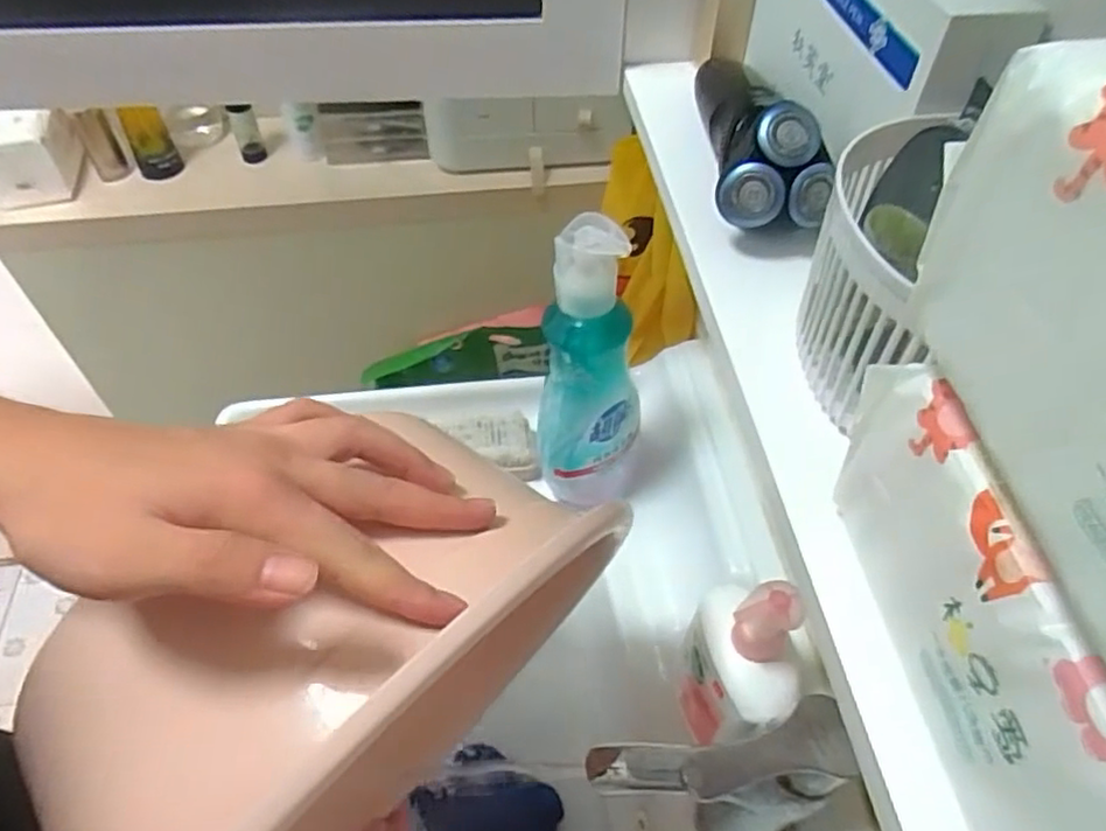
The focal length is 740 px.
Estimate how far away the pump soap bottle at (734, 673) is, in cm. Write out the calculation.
Opposite edges: (734, 584), (734, 739)
True size: about 10.6 cm
Size in the image = 739 - 584 = 155 px
Depth = focal length * true size / size in the image = 740 * 10.6 / 155 = 50.6 cm
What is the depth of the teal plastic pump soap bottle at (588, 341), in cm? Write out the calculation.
Opposite edges: (597, 211), (583, 506)
True size: about 23.2 cm
Size in the image = sqrt((597 - 583)^2 + (506 - 211)^2) = 295 px
Depth = focal length * true size / size in the image = 740 * 23.2 / 295 = 58.2 cm
